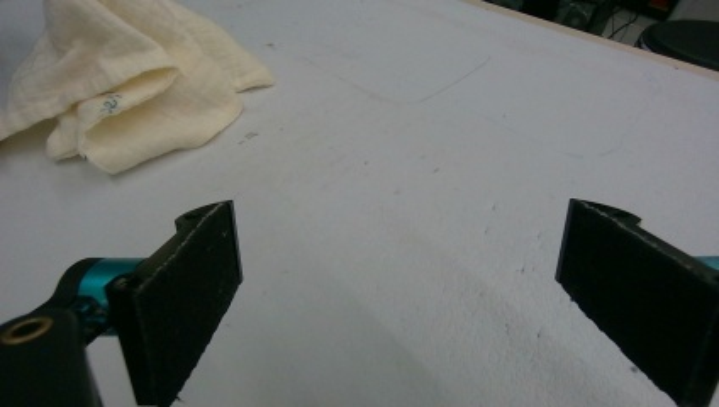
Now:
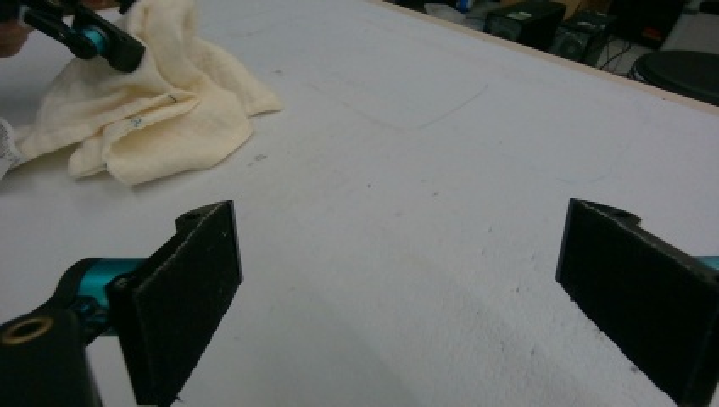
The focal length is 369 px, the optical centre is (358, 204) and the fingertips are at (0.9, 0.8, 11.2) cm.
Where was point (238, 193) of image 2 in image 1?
[229, 172]
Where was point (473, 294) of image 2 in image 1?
[476, 275]
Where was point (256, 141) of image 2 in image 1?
[247, 118]
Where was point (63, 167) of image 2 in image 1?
[41, 146]
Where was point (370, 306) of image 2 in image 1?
[368, 289]
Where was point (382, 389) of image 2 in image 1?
[381, 375]
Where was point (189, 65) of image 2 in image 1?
[172, 36]
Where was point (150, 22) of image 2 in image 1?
out of view
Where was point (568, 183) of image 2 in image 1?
[575, 158]
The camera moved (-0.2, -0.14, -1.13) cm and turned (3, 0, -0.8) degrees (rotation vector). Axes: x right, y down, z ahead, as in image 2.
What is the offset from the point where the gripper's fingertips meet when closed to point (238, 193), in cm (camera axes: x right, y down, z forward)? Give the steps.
In image 1: (229, 172)
Lens distortion: small
With the camera's turn undone = (229, 172) rotated by (-3, 0, 0.8) degrees = (230, 190)
Disparity in x = 230 − 238 = -8 px, too small to triangulate
Depth by eye ≈ 23.7 cm
Right of the camera = (x − centre x) × depth / focal length = (238 − 358) × 23.7 / 369 = -7.7 cm
Down from the camera = (y − centre y) × depth / focal length = (193 − 204) × 23.7 / 369 = -0.7 cm
From the fingertips = (right, down, depth) − fingertips = (-7.7, -0.7, 23.7) − (0.9, 0.8, 11.2) = (-8.6, -1.5, 12.5) cm
Would the fingertips close on that exact spot? no
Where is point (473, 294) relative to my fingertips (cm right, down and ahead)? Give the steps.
In image 1: (476, 275)
Lens distortion: small
With the camera's turn undone = (476, 275) rotated by (-3, 0, 0.8) degrees = (476, 297)
Disparity in x = 476 − 473 = 3 px, too small to triangulate
Depth by eye ≈ 19.0 cm
Right of the camera = (x − centre x) × depth / focal length = (473 − 358) × 19.0 / 369 = 5.9 cm
Down from the camera = (y − centre y) × depth / focal length = (294 − 204) × 19.0 / 369 = 4.6 cm
From the fingertips = (right, down, depth) − fingertips = (5.9, 4.6, 19.0) − (0.9, 0.8, 11.2) = (5.0, 3.8, 7.8) cm
Would the fingertips close on that exact spot? no
